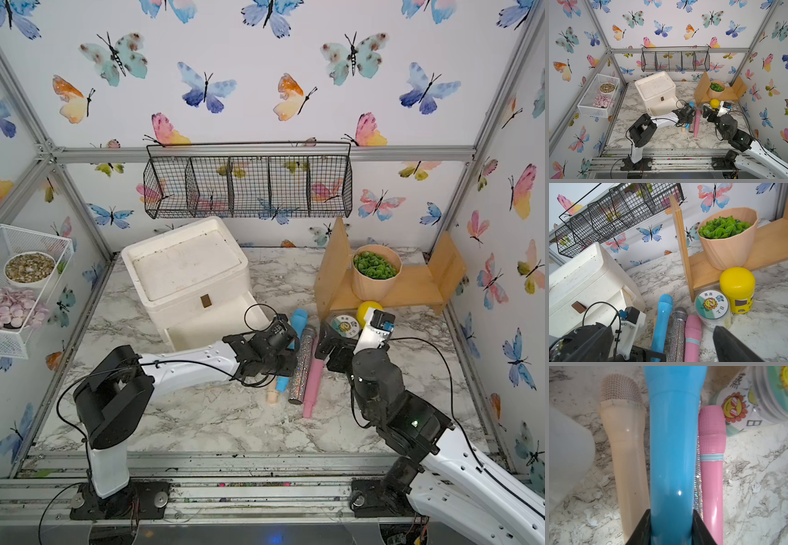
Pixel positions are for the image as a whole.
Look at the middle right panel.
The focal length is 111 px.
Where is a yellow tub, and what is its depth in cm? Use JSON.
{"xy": [737, 287], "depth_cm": 25.6}
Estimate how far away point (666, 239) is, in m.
0.649
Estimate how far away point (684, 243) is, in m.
0.254
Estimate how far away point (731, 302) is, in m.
0.289
